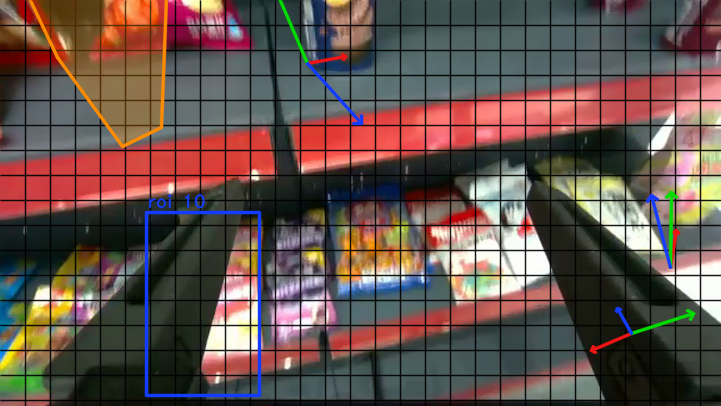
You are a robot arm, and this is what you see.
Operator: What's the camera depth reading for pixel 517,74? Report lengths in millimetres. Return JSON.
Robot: {"result_mm": 345}
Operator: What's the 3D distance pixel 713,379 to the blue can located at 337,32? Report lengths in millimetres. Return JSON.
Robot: {"result_mm": 332}
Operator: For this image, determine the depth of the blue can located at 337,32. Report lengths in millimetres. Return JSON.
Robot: {"result_mm": 324}
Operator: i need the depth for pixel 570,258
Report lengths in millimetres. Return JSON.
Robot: {"result_mm": 99}
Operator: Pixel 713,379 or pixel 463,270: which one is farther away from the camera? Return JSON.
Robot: {"result": "pixel 463,270"}
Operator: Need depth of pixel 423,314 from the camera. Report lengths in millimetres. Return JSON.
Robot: {"result_mm": 628}
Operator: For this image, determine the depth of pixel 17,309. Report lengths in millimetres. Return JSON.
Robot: {"result_mm": 684}
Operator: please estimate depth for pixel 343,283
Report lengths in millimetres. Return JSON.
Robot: {"result_mm": 630}
